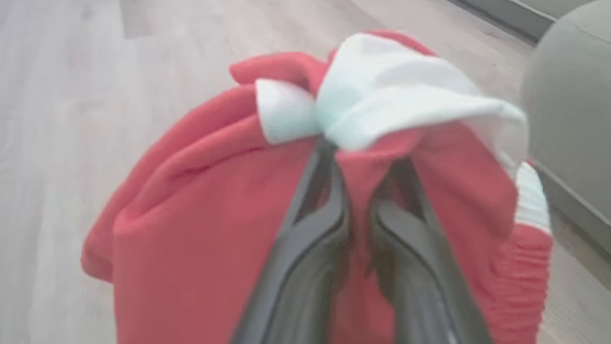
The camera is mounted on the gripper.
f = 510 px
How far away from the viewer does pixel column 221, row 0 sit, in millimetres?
Roughly 1834 millimetres.
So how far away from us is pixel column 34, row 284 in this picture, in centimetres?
Roughly 86 centimetres.
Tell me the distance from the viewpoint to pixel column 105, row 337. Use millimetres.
Roughly 769 millimetres.
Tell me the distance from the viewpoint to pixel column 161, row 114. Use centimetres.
Roughly 122 centimetres.
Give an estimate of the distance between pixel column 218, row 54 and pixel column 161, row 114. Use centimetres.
Roughly 33 centimetres.
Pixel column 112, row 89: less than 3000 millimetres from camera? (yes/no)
Yes.
